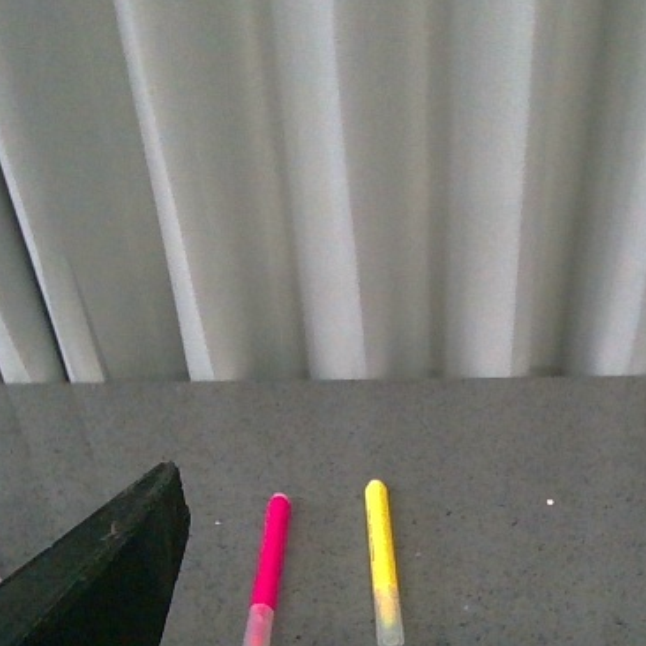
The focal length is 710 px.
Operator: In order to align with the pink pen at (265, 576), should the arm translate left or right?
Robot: Left.
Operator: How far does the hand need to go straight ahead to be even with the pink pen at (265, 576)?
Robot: 23.0 cm.
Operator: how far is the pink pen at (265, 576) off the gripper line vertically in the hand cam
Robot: 28.8 cm down.
